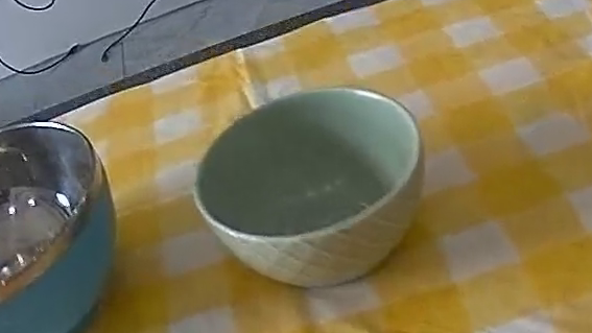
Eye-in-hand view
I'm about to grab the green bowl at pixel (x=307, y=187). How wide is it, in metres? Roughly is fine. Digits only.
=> 0.09
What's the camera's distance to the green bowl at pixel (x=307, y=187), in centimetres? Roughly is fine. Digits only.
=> 35
